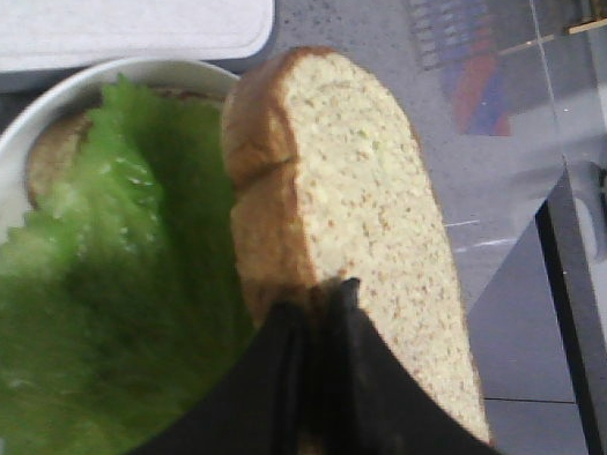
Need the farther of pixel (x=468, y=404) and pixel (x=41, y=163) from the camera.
Pixel (x=468, y=404).
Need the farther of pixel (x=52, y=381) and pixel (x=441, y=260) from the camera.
Pixel (x=441, y=260).
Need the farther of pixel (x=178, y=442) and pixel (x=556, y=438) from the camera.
Pixel (x=556, y=438).
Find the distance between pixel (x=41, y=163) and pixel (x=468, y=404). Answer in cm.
Roughly 14.2cm.
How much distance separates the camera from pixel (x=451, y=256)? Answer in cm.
Roughly 19.2cm.
